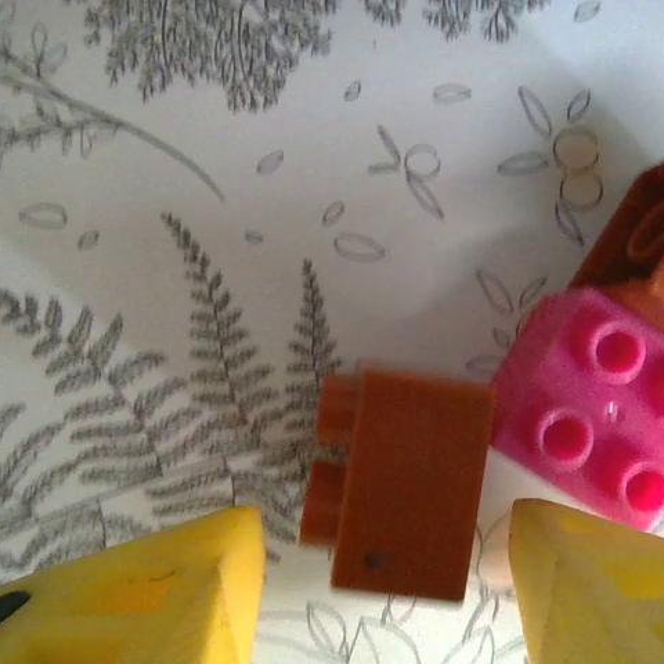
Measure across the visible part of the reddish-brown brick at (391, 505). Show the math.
Real size ≈ 3.1 cm
Edges: (379, 592), (412, 371)
Size in the image = sqrt((412 - 379)^2 + (592 - 371)^2) = 223 px
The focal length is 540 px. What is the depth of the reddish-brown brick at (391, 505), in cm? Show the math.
Distance from the camera = focal length * real size / size in the image = 540 * 3.1 / 223 = 7.5 cm
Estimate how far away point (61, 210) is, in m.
0.10
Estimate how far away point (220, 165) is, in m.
0.10
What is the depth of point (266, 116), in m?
0.10
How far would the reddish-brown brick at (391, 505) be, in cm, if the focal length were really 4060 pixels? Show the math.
Distance from the camera = focal length * real size / size in the image = 4060 * 3.1 / 223 = 56.4 cm
